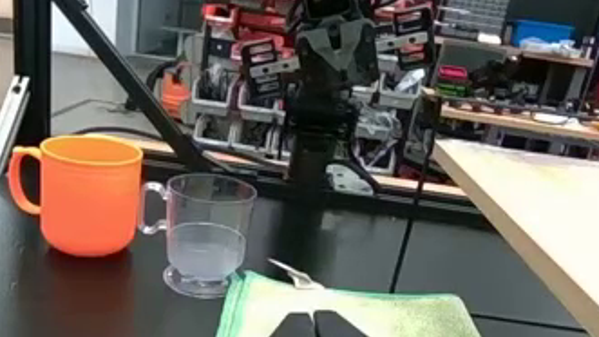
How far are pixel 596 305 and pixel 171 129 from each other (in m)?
0.604

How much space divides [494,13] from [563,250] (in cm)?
357.4

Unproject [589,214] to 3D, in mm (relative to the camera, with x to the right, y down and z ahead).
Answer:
(155, 26, 327)

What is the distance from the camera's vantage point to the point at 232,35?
2554 mm

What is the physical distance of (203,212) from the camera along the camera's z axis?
18.08 inches

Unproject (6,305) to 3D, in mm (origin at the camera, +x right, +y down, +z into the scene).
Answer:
(-215, 100, 406)

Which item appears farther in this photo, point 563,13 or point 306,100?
point 563,13

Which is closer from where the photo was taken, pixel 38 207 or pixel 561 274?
pixel 561 274

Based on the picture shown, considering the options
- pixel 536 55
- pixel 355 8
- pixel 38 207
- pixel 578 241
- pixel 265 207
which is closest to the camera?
pixel 578 241

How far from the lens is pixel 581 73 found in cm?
364.7

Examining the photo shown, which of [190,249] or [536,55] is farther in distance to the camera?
[536,55]

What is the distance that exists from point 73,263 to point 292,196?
12.23 inches

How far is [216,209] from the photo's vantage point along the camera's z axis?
1.508 feet

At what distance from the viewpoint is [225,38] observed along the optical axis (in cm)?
256.1

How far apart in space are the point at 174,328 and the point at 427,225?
39.8 centimetres

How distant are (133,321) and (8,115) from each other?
0.406 meters

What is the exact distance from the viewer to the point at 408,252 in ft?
2.060

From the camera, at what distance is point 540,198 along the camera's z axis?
0.347 metres

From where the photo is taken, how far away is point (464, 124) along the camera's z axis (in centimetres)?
251.4

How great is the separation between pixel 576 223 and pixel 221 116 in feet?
7.343

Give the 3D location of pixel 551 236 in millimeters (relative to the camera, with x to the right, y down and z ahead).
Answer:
(117, 33, 283)

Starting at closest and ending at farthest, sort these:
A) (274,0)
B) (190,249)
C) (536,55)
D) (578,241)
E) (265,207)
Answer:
(578,241)
(190,249)
(265,207)
(274,0)
(536,55)

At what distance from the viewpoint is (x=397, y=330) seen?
1.477ft
